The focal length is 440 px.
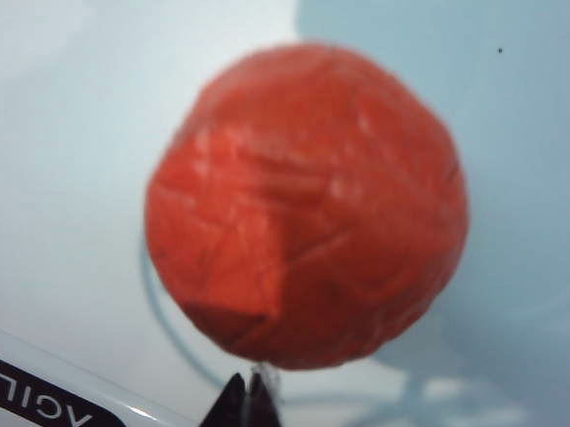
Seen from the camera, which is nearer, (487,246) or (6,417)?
(487,246)

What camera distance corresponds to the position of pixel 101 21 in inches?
5.39

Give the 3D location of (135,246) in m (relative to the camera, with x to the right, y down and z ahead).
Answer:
(-0.055, 0.012, 0.163)

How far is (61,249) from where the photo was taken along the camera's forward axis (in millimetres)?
170

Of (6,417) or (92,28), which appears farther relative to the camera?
(6,417)

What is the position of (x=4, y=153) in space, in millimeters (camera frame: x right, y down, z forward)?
(-100, -21, 160)

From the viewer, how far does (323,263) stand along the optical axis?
0.074m

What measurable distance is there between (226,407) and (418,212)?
0.051 meters

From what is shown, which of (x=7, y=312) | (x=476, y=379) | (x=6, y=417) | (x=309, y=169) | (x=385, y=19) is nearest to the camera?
(x=309, y=169)

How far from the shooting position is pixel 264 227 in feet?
0.240

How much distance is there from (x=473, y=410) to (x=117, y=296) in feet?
0.455

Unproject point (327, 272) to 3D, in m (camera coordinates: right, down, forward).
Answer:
(0.007, 0.010, 0.074)

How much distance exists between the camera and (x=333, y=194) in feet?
0.237

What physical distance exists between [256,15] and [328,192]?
0.258 ft

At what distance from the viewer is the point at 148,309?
0.172m

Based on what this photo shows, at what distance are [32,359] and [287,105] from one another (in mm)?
179

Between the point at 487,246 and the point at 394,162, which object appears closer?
the point at 394,162

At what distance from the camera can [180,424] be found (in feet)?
0.624

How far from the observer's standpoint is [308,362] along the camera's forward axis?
8.3cm

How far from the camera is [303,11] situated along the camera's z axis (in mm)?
125

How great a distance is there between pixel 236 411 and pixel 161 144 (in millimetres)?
93

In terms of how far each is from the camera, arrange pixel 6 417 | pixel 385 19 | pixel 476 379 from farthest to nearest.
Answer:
pixel 6 417
pixel 476 379
pixel 385 19
